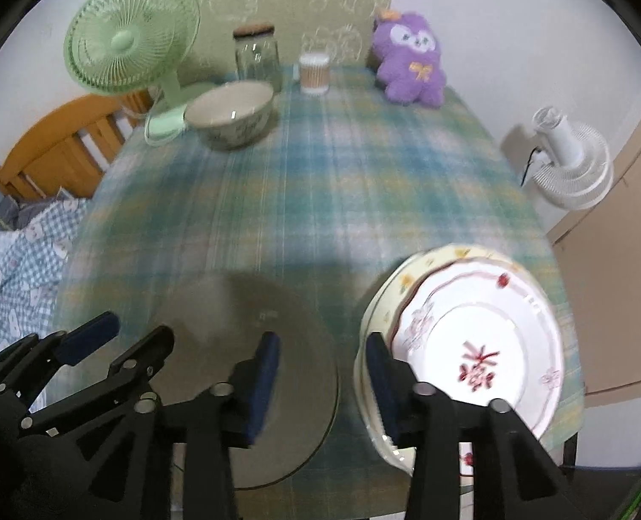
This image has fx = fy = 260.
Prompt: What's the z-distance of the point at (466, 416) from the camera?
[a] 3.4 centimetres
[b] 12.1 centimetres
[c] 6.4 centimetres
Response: [c] 6.4 centimetres

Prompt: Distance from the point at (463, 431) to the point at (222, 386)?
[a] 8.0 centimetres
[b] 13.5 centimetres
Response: [a] 8.0 centimetres

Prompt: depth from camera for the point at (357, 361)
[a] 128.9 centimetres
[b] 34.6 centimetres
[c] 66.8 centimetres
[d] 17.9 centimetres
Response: [d] 17.9 centimetres

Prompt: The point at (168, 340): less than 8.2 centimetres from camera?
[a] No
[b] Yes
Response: [a] No

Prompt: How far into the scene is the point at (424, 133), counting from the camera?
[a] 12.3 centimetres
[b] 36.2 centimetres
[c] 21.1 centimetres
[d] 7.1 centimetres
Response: [b] 36.2 centimetres

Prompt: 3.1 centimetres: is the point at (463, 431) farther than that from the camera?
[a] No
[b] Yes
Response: [b] Yes

